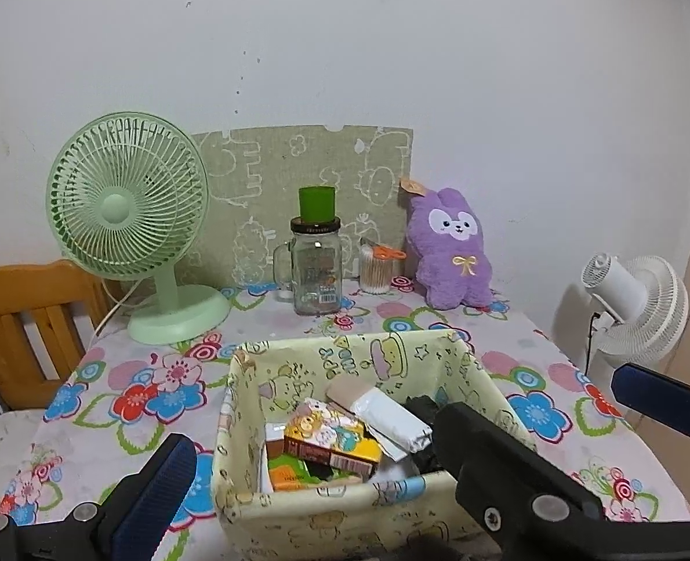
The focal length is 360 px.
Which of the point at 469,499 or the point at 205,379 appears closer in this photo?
the point at 469,499

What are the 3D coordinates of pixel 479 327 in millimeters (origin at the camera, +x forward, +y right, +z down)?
(505, 202, 66)

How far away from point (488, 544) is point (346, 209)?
1.793 ft

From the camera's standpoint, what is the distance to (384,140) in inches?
23.23

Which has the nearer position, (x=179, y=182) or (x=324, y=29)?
(x=179, y=182)

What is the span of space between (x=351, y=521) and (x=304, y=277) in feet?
1.222

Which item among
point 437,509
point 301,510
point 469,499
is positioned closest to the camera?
point 469,499

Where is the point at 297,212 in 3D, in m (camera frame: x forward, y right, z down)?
(0.615, -0.081, -0.120)

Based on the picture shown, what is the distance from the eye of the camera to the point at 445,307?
55.2 centimetres

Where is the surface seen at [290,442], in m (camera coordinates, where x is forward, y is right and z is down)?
(0.237, -0.040, 0.116)

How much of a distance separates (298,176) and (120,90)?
36.4 centimetres

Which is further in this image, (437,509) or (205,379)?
(205,379)

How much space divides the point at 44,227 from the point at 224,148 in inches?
15.40

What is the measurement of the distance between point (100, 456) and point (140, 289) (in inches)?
15.18

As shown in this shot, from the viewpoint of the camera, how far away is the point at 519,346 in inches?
17.94

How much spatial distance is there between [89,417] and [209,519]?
21.0 cm

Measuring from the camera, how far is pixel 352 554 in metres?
0.184

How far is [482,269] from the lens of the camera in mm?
559

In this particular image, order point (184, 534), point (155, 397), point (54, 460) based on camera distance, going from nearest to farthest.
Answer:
point (184, 534) < point (54, 460) < point (155, 397)

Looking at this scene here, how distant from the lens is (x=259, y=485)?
0.224 meters

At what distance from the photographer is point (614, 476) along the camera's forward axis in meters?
0.237

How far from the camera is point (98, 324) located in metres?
0.567

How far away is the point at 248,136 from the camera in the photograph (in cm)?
55.0
